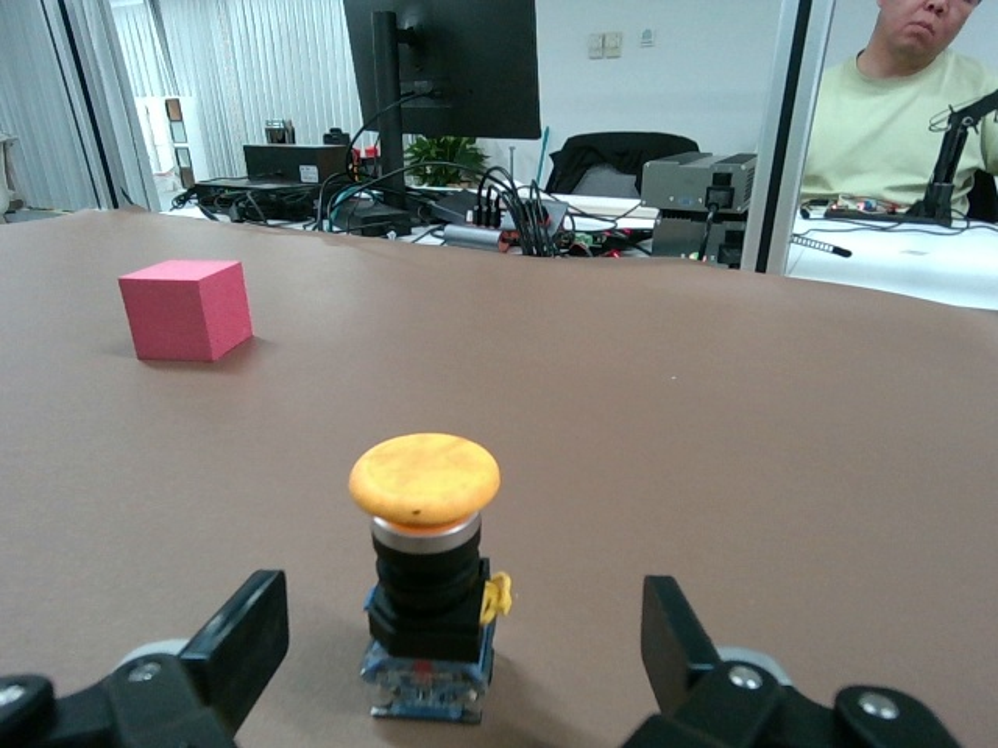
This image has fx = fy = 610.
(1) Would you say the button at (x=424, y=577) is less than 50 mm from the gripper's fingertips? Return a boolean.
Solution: True
